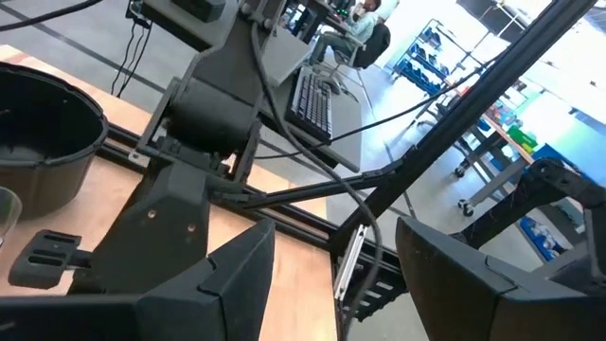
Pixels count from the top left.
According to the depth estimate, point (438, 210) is three hundred thirty-four centimetres from the camera.
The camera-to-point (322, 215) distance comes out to seventy-four centimetres.
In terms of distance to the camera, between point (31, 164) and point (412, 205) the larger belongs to point (412, 205).
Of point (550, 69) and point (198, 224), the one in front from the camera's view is point (198, 224).
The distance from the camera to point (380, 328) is one hundred seventy-seven centimetres.
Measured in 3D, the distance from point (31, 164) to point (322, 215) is fifty-five centimetres.
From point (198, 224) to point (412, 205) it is three hundred fourteen centimetres.
